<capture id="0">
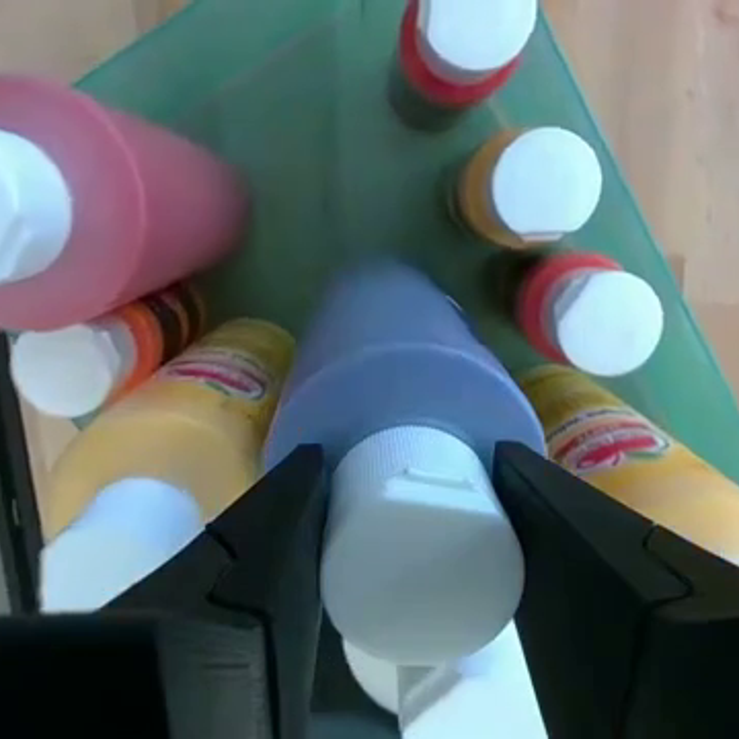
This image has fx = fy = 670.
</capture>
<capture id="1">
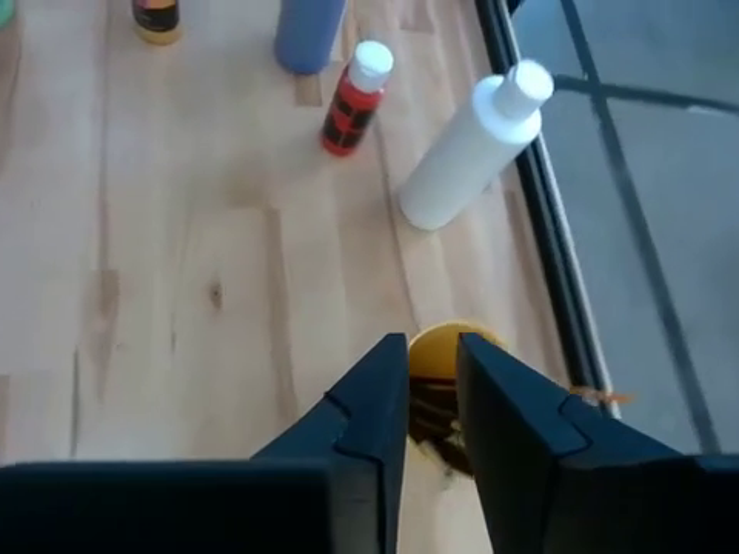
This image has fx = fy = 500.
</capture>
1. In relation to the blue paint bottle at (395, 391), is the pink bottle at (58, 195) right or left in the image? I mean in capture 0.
left
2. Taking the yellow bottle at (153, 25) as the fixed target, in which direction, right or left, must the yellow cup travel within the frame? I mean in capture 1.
left
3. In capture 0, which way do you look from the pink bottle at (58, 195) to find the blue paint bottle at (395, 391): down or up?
down
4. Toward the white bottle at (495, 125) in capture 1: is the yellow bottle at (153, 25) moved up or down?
down
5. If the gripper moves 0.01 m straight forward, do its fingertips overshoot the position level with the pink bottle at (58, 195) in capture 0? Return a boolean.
False
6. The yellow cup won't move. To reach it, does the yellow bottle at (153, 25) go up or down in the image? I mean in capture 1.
down
